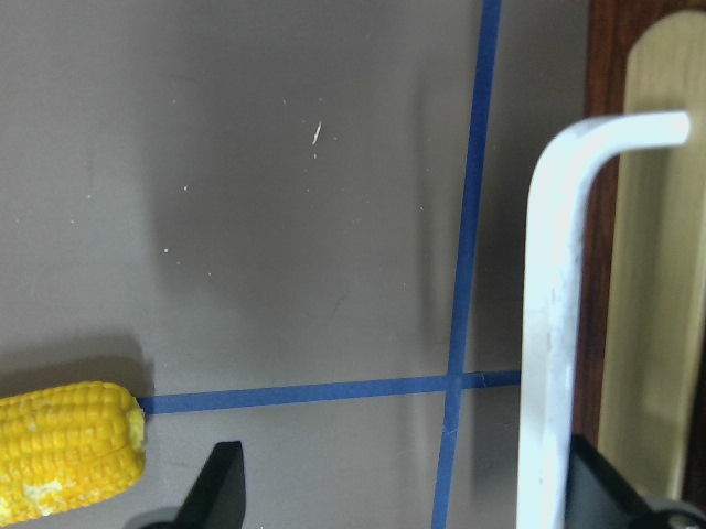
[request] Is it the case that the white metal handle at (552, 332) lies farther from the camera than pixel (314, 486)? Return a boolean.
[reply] False
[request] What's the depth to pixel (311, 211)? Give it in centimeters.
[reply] Close to 24.9 centimeters.
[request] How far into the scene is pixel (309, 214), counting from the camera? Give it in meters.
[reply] I'd say 0.249 meters.
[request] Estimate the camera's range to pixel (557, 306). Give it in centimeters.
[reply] The camera is 11.8 centimeters from pixel (557, 306).
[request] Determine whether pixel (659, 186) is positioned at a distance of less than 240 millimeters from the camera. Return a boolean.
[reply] True
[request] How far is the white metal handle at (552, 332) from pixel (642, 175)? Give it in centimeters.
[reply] The distance is about 5.5 centimeters.
